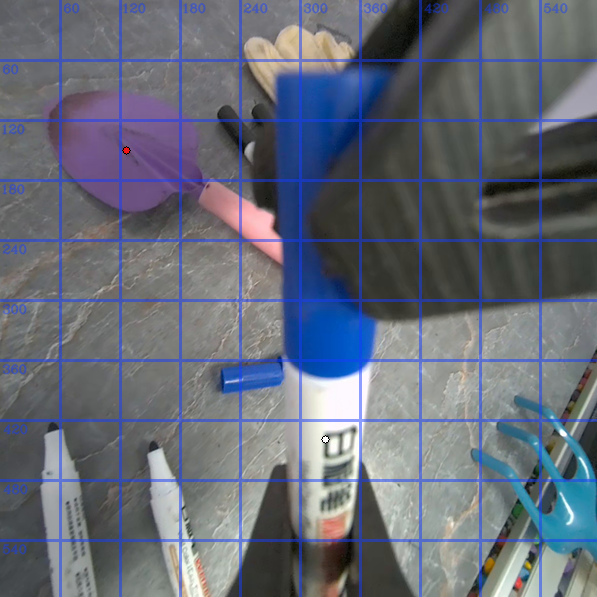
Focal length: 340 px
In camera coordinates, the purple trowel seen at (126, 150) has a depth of 8 in.
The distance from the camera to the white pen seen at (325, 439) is 2 in.
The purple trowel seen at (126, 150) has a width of 3 in.
